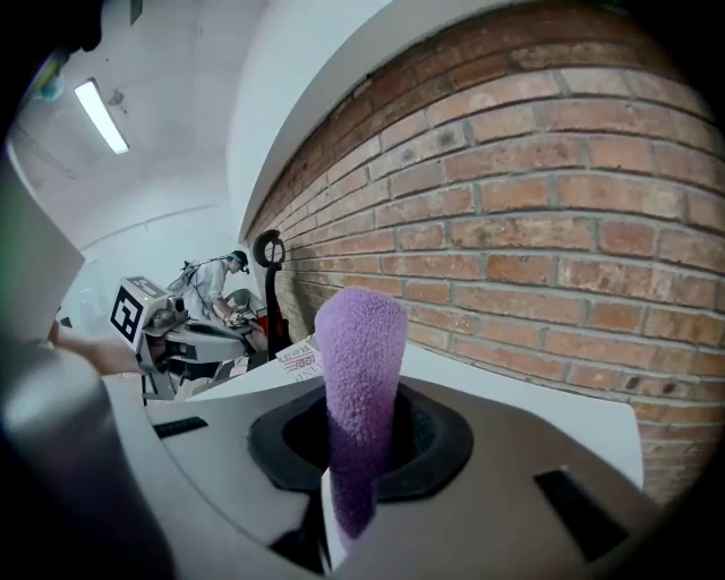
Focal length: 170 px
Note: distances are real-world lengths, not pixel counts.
distance from pixel 469,154 to pixel 465,337 = 351 mm
camera range to pixel 500,235 = 230 mm
farther from viewpoint pixel 278,180 vs pixel 469,154 = Pixel 278,180
pixel 411,136 or pixel 273,212 nearer camera = Pixel 411,136
pixel 218,210 distance to camera = 2153 mm
